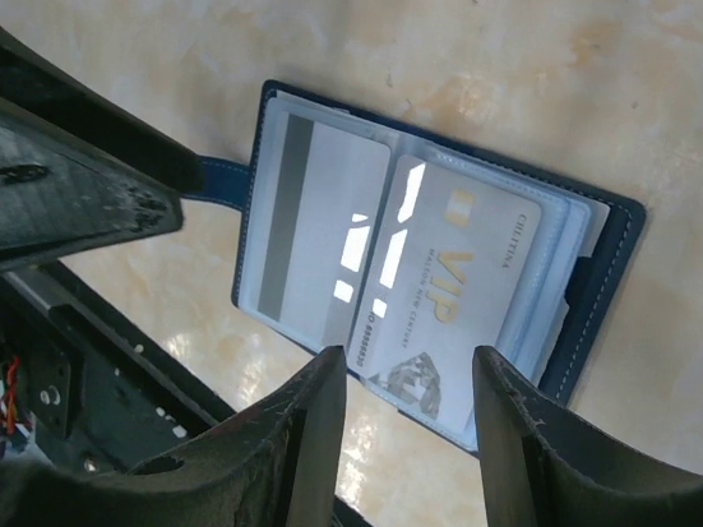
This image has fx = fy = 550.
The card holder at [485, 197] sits 6 cm from the gripper's fingertips.
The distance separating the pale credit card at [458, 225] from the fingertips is 6 cm.
